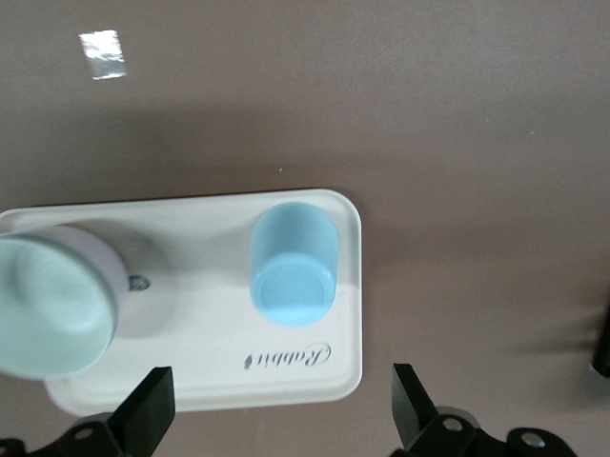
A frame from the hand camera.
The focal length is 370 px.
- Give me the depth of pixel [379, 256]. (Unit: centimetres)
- 32.9 centimetres
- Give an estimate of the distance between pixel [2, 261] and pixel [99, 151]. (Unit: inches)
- 4.4 inches
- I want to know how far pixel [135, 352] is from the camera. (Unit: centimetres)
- 35.8 centimetres
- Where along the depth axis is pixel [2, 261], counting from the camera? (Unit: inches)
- 11.0 inches
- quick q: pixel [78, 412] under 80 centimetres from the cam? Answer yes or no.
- Yes
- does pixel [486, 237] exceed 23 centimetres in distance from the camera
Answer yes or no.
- Yes
